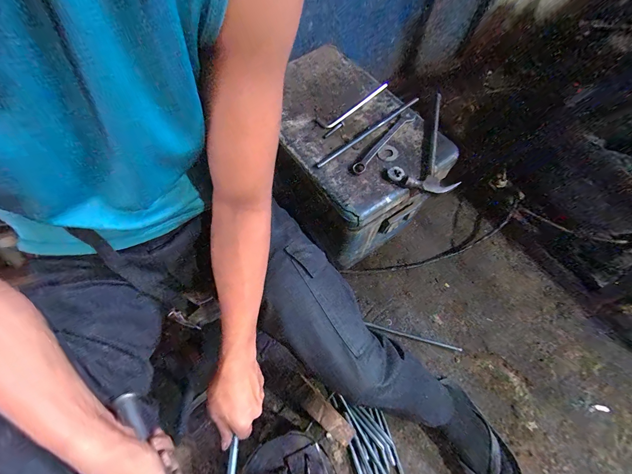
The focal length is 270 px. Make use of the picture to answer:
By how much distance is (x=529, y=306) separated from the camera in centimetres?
83.7

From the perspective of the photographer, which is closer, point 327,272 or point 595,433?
point 327,272

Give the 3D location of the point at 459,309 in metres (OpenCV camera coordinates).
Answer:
(0.447, 0.225, 0.848)

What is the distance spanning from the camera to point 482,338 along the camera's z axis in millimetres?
807

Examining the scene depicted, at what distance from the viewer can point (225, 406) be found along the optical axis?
38.1cm

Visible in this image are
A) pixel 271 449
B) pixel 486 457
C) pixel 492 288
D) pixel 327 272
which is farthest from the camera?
pixel 492 288

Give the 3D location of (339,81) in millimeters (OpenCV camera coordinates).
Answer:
(62, -415, 723)

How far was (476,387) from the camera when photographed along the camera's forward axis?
785mm

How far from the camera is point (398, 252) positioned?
0.905 meters

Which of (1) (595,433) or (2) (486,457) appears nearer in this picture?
(2) (486,457)

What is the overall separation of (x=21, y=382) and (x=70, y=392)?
45mm

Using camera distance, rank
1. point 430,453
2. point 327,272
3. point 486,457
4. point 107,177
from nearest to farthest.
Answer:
point 107,177 < point 327,272 < point 486,457 < point 430,453

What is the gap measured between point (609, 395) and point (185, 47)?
1206 millimetres

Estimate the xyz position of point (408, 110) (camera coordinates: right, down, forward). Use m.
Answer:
(0.221, -0.302, 0.650)

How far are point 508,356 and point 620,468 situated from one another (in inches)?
13.62

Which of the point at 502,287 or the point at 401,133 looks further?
the point at 502,287

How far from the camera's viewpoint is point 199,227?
0.390 metres

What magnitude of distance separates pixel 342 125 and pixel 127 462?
676 millimetres

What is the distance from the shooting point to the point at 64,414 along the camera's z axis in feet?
0.949

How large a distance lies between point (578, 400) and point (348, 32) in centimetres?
119.4

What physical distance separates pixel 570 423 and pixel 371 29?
1.193 metres

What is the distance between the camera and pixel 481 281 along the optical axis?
2.914 ft

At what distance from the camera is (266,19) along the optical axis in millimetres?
206
